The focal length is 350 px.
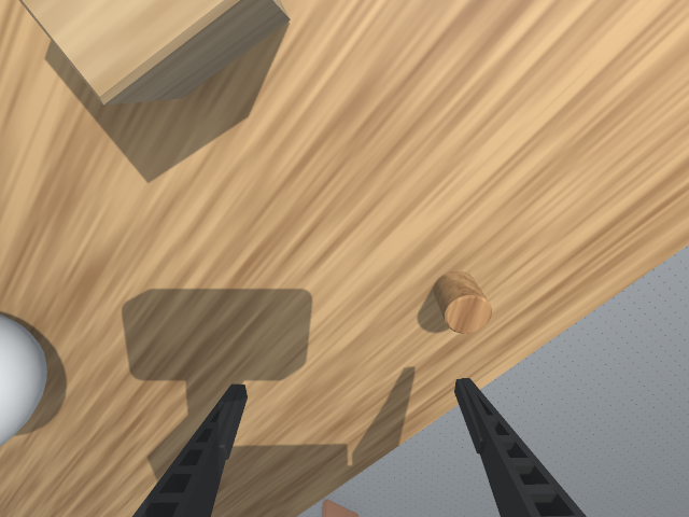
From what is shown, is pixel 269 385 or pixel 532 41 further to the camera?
pixel 269 385

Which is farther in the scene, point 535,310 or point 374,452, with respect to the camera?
point 374,452

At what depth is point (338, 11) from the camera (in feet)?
0.361

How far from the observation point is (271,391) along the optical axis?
187mm

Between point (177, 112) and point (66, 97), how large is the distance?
3.9cm

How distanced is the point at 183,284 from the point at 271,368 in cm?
6.2

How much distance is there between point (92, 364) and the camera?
0.588 ft

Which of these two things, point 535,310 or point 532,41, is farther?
point 535,310

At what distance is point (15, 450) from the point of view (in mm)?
212

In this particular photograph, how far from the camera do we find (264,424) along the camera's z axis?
19.9cm

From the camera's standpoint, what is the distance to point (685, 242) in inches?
5.70

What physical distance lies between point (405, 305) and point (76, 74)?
6.02 inches

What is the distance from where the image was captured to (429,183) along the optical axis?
13.5 cm

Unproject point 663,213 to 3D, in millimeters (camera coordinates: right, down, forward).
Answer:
(128, -18, 139)

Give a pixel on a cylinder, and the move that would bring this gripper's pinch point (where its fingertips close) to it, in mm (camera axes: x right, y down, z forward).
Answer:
[462,303], offset (44, -32, 4)

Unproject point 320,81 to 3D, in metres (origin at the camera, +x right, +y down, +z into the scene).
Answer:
(-0.008, -0.061, 0.119)

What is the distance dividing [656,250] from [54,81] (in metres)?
0.241

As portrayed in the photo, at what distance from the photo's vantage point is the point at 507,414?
1469mm
